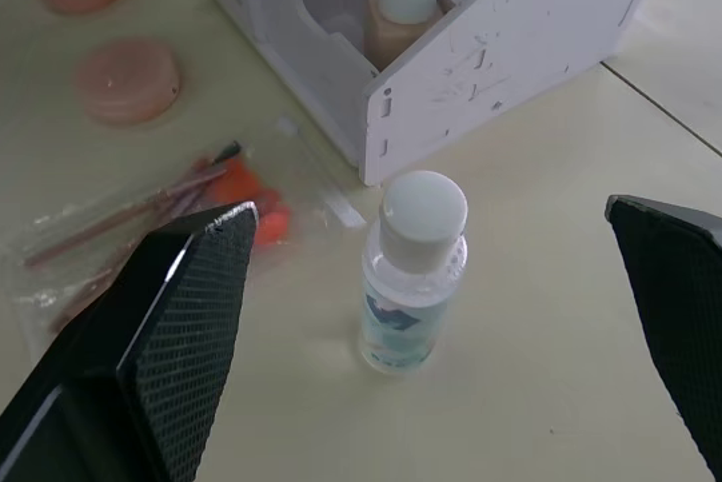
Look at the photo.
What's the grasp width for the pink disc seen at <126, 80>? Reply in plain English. I'd put it at 50 mm.
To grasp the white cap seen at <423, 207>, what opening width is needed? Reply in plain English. Just about 22 mm.
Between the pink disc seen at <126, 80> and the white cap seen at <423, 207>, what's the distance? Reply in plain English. Straight line: 213 mm.
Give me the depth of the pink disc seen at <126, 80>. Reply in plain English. Roughly 279 mm.
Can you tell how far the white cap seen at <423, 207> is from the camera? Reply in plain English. That's 138 mm.
